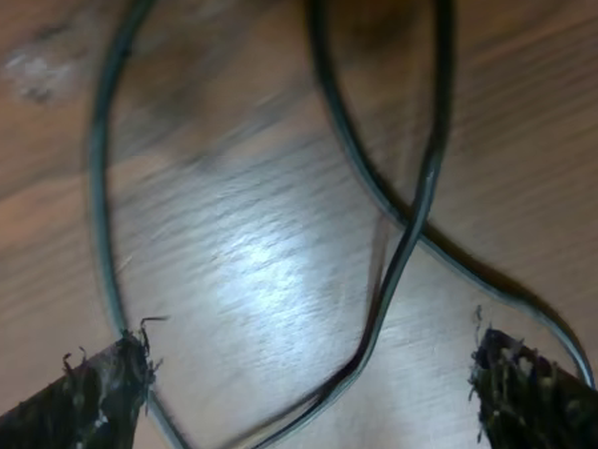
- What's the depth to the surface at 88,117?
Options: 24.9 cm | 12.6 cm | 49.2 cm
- 12.6 cm
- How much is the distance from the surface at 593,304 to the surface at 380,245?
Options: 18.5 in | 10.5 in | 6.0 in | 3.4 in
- 3.4 in
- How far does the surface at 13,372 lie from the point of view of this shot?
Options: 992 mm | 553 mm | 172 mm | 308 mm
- 172 mm
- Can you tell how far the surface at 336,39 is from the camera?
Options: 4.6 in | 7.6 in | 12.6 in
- 4.6 in
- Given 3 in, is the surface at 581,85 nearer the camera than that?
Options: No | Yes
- No
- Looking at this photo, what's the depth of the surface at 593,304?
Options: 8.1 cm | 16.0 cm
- 16.0 cm
